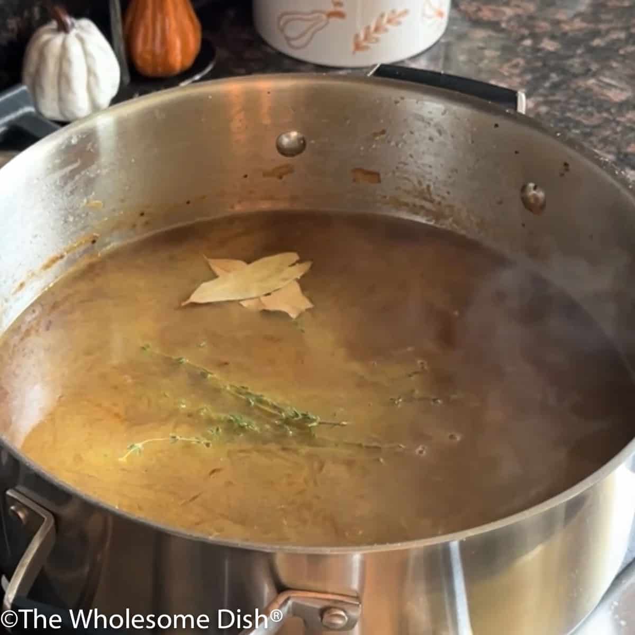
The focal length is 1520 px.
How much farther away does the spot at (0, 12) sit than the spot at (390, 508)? The spot at (0, 12) is 13.1 cm farther back.
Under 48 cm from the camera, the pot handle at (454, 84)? No.
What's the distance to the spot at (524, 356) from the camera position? About 86.0 cm.
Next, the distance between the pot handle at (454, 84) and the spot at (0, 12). About 27.1 cm.
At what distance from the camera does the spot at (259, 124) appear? Roughly 90.6 cm from the viewpoint.
